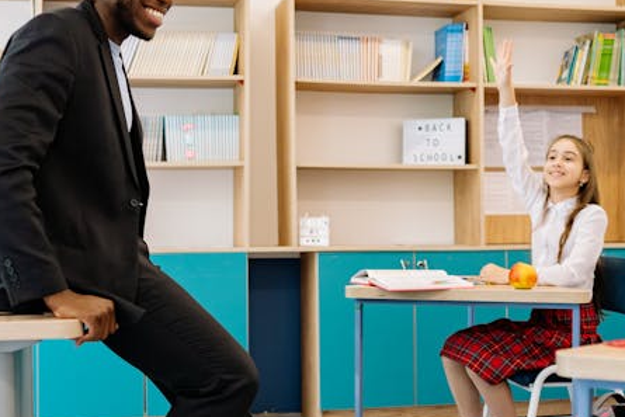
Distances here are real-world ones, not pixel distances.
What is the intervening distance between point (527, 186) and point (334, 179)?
4.78 ft

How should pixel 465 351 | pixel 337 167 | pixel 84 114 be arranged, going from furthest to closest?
pixel 337 167, pixel 465 351, pixel 84 114

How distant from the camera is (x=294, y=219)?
15.4 ft

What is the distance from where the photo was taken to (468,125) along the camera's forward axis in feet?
16.4

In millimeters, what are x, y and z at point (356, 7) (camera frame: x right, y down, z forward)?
(211, -972, 4970)

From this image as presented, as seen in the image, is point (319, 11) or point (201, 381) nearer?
point (201, 381)

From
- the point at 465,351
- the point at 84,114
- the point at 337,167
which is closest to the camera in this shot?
the point at 84,114

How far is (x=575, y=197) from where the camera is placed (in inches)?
140

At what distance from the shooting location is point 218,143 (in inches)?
186

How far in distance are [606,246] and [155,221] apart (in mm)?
2160

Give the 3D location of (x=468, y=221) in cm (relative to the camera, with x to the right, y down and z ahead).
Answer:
(76, 6, 499)

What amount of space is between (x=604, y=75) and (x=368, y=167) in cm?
137

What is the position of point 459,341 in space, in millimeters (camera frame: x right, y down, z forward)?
(484, 438, 3350)

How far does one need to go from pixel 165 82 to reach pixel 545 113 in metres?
1.96

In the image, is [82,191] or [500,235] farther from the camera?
[500,235]

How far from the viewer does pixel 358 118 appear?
5125 mm

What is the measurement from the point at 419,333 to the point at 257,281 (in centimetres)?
83

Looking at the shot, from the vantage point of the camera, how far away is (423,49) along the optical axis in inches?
204

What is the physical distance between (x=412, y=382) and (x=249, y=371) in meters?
2.54

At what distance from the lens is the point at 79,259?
2075 millimetres

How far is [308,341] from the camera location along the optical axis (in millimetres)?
4855

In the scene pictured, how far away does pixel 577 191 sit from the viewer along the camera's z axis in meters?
3.56
